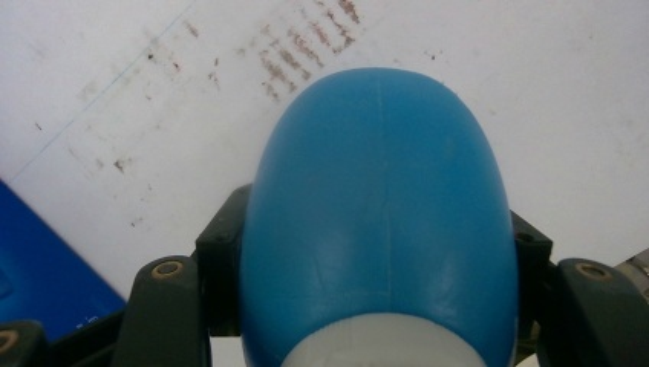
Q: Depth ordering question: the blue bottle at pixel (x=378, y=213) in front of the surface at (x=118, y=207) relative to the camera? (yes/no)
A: Yes
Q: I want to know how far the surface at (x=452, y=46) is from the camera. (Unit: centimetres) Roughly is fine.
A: 19 centimetres.
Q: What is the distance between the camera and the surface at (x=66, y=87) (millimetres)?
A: I'd say 207 millimetres.
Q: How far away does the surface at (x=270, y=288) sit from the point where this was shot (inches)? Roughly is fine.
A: 3 inches or so.
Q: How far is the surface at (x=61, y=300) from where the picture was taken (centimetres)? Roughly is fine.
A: Approximately 21 centimetres.
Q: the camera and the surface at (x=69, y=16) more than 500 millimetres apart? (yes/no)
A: No
